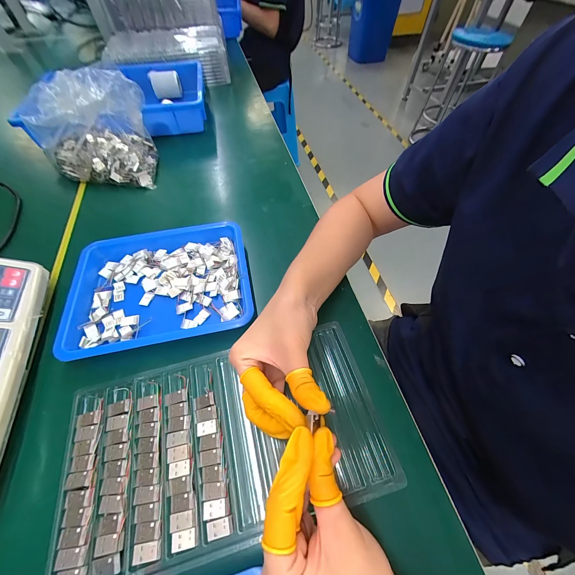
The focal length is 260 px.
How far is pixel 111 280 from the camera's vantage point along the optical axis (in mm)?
344

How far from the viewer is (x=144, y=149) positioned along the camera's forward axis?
0.50 metres

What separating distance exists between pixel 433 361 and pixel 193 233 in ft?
1.30

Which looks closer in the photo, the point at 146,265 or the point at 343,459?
the point at 343,459

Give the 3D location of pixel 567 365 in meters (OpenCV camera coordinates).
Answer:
(0.189, 0.053, 0.174)

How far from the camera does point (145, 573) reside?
196mm

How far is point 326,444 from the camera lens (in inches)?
6.56

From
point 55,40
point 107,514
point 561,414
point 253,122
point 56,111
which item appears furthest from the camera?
point 55,40

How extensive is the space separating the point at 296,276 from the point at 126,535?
0.838 feet

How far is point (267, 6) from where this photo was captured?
105.3cm

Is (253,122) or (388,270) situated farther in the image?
(388,270)

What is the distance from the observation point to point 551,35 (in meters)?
0.17

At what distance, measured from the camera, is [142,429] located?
249mm

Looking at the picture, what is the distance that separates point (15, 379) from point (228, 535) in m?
0.25

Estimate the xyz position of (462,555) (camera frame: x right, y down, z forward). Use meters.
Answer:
(0.138, 0.211, 0.203)

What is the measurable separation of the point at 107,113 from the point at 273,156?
0.30 metres

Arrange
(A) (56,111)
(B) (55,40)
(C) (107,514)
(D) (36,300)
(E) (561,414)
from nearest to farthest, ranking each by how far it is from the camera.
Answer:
1. (E) (561,414)
2. (C) (107,514)
3. (D) (36,300)
4. (A) (56,111)
5. (B) (55,40)

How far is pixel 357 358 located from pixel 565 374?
0.16 meters

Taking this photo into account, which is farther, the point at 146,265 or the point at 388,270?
the point at 388,270

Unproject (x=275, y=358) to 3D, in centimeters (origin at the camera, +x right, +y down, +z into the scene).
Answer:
(-1.0, 5.7, 20.8)

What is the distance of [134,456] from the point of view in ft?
0.78

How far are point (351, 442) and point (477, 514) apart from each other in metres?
0.21

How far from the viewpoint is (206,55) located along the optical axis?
0.66 metres
